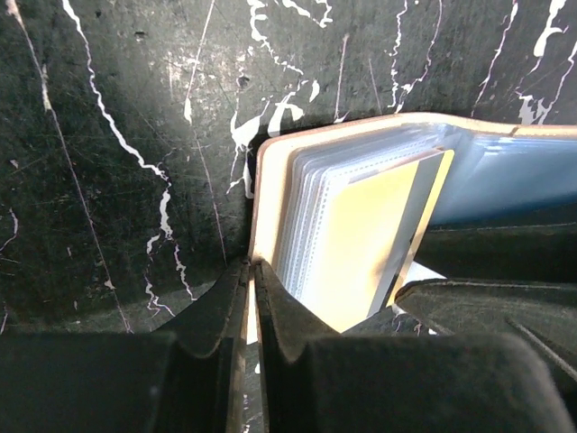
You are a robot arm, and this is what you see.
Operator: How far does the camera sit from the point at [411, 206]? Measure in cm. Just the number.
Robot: 14.8
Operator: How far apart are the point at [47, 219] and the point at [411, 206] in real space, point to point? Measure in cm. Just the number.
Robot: 12.1
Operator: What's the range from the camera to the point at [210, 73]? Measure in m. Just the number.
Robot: 0.099
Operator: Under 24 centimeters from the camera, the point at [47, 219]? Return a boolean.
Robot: True
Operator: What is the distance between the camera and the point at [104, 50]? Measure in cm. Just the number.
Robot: 8.4
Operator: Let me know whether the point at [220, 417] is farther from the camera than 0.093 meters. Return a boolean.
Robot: False
